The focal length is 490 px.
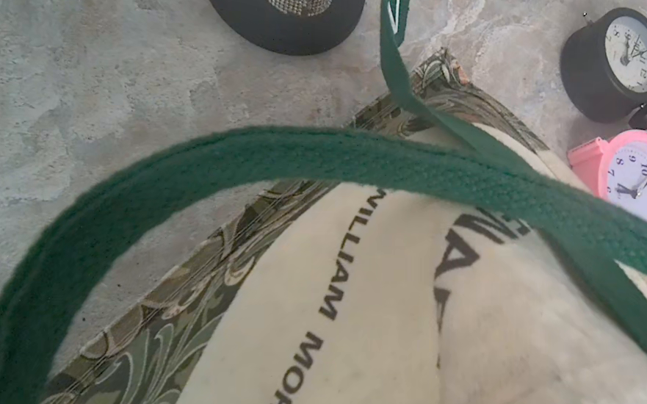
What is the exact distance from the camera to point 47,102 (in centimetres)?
33.7

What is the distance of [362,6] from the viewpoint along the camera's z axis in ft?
1.218

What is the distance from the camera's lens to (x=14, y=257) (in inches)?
12.61

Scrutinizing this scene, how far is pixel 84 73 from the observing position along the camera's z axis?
343 mm

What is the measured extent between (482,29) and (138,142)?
26.7 cm

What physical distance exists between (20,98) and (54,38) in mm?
38

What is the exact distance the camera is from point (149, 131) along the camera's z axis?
0.342 m

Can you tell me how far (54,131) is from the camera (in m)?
0.335

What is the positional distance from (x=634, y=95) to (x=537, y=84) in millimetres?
87

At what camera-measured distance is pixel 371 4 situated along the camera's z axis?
0.384 meters

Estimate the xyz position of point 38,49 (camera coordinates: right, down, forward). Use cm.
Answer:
(-15.6, -8.3, 34.1)

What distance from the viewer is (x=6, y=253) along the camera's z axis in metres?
0.320

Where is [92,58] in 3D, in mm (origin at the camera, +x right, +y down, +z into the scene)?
(-130, -81, 345)

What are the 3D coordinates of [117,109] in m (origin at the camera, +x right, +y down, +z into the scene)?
(-0.116, -0.052, 0.341)

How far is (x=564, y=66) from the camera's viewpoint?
15.80 inches
